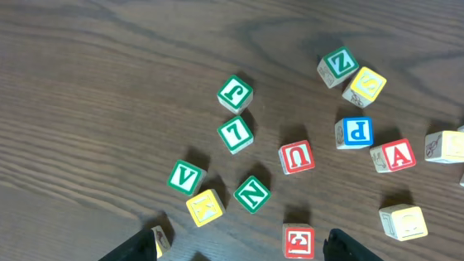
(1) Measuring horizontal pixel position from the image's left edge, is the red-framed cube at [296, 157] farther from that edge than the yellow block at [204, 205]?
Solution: Yes
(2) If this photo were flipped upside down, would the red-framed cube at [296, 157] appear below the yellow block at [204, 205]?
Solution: Yes
